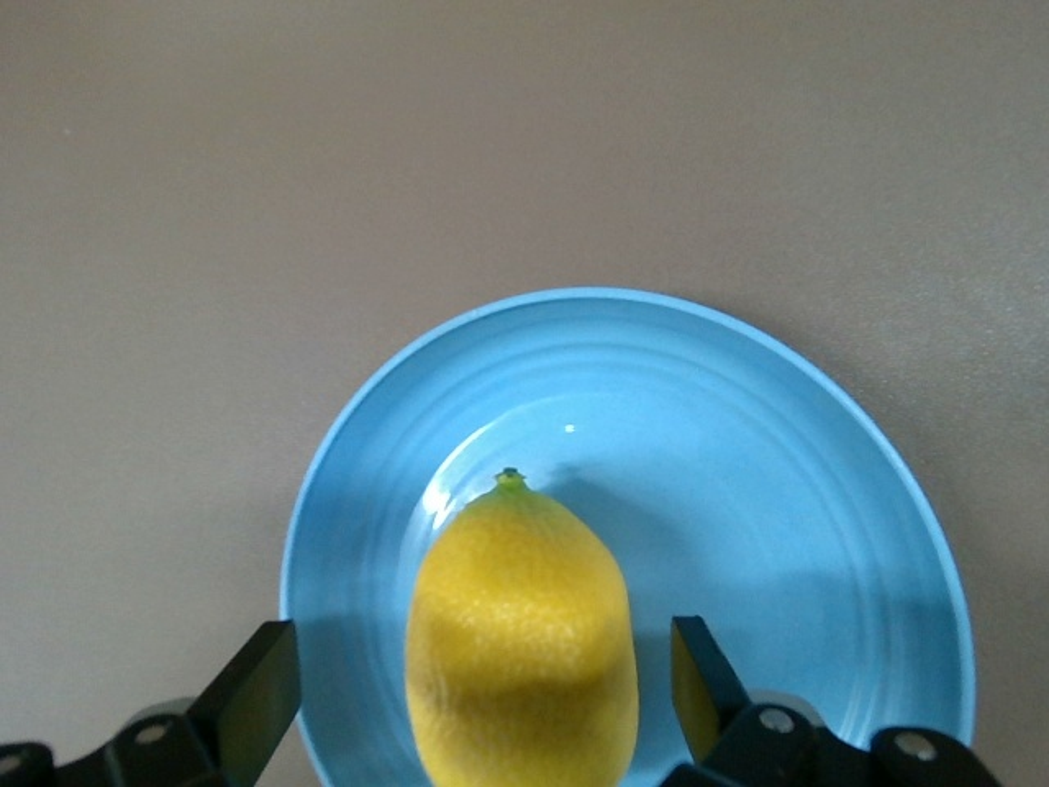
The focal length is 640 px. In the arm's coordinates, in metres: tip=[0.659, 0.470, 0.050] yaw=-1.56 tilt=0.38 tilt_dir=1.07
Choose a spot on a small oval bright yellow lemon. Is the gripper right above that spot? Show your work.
Small oval bright yellow lemon: pixel (522, 668)
Where the gripper would land: (486, 627)
Gap right in the image ≈ 0.015 m
Gap up in the image ≈ -0.003 m
Image right, in the arm's axes = (cos(yaw), sin(yaw)) = (cos(-1.56), sin(-1.56)) = (0.011, -1.000)
Image up, in the arm's axes = (-sin(yaw), cos(yaw)) = (1.000, 0.011)
Move = gap right × image right + gap up × image up = 0.015 × (0.011, -1.000) + (-0.003) × (1.000, 0.011) = (-0.003, -0.015) m
Goal = tip + move = (0.659, 0.470) + (-0.003, -0.015) = (0.656, 0.455) m
Distance to move = √((-0.003)² + (-0.015)²) = 0.015 m
Lined up (within 0.02 m)? 0.015 < 0.02, so yes
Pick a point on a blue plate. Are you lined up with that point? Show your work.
Blue plate: pixel (751, 504)
Where the gripper would land: (486, 627)
Gap right in the image ≈ 0.065 m
Gap up in the image ≈ 0.028 m
Image right, in the arm's axes = (cos(yaw), sin(yaw)) = (cos(-1.56), sin(-1.56)) = (0.011, -1.000)
Image up, in the arm's axes = (-sin(yaw), cos(yaw)) = (1.000, 0.011)
Move = gap right × image right + gap up × image up = 0.065 × (0.011, -1.000) + 0.028 × (1.000, 0.011) = (0.029, -0.065) m
Goal = tip + move = (0.659, 0.470) + (0.029, -0.065) = (0.688, 0.405) m
Distance to move = √(0.029² + (-0.065)²) = 0.071 m
Lined up (within 0.02 m)? 0.071 ≥ 0.02, so no
